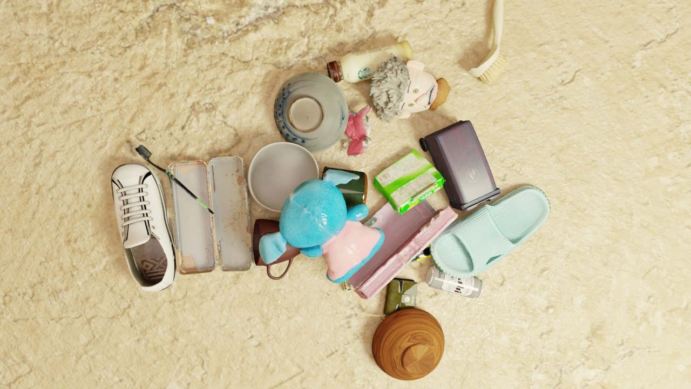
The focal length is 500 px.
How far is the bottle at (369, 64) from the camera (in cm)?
95.0
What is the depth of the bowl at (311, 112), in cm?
92.2
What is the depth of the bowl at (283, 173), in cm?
93.3
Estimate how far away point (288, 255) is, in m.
0.886
